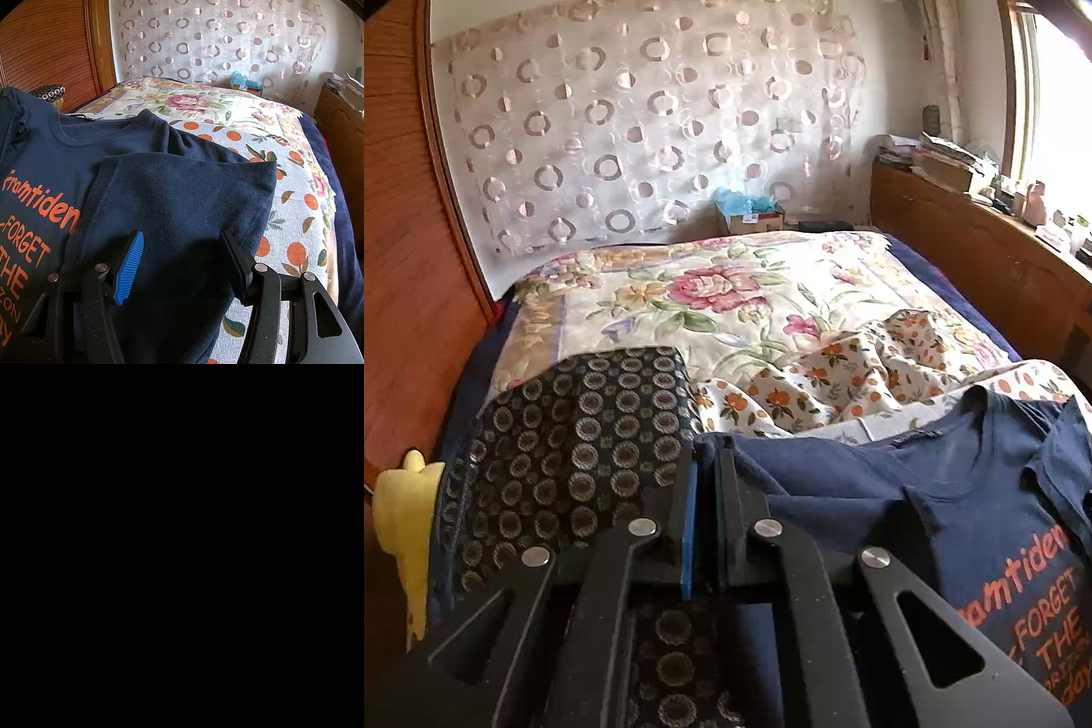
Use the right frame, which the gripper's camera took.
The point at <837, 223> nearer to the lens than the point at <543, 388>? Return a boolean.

false

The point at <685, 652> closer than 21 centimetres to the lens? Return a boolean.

true

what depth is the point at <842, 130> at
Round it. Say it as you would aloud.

one hundred fifty-five centimetres

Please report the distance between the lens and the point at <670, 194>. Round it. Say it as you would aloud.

one hundred sixty-three centimetres

